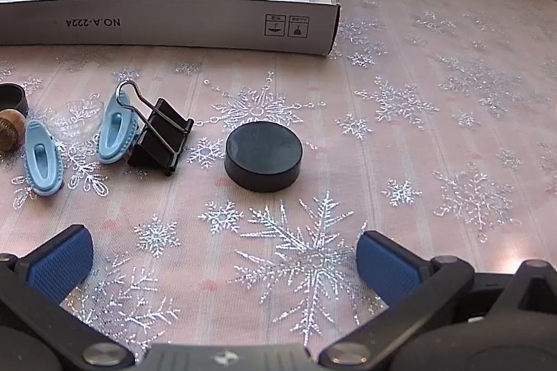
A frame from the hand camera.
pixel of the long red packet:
not in view
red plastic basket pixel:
no red plastic basket visible
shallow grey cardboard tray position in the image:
column 133, row 32
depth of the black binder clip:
186 millimeters
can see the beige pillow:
false
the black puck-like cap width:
32 millimeters
